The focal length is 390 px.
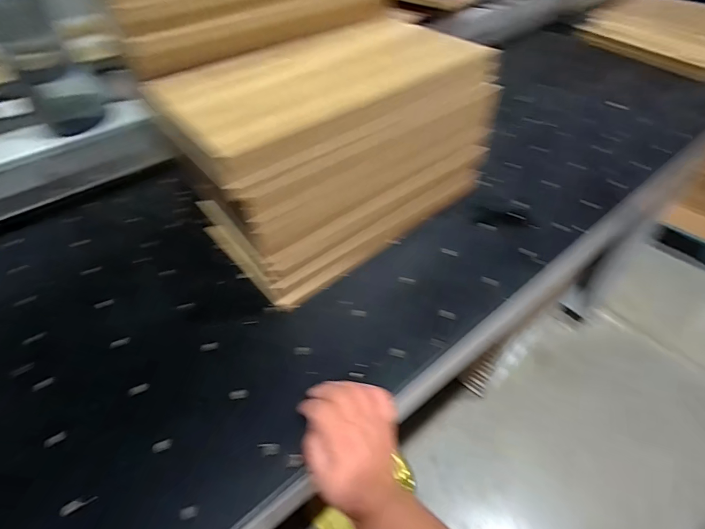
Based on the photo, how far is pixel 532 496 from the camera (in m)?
1.165

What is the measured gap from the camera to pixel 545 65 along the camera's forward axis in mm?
915

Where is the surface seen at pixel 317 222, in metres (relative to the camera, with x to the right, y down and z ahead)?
(-0.040, -0.049, 0.452)

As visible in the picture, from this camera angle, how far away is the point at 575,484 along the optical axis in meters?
1.149

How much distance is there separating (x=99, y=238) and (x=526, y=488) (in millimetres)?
1296

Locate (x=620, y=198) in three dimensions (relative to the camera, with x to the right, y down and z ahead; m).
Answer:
(0.434, -0.107, 0.614)

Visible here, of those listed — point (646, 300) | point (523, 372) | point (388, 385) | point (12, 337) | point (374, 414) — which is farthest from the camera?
point (646, 300)

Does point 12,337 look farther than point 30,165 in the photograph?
No

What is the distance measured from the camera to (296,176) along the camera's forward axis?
394mm

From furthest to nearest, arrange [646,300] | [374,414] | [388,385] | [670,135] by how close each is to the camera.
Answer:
[646,300], [670,135], [388,385], [374,414]

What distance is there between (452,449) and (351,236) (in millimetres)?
1022

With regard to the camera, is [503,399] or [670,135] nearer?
[670,135]

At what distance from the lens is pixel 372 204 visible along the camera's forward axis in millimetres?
492

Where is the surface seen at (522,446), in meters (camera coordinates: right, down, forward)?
(0.540, 0.575, 1.229)

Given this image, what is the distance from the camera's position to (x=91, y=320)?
520mm

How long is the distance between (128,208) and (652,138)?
965mm

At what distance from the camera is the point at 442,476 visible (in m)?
1.208

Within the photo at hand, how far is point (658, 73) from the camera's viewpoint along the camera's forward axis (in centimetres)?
87.2

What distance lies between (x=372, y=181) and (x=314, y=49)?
0.196m

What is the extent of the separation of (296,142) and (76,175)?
1.617 feet

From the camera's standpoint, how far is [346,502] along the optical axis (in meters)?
0.341

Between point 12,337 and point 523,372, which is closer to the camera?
point 12,337

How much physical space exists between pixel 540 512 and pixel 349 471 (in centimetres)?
110.9
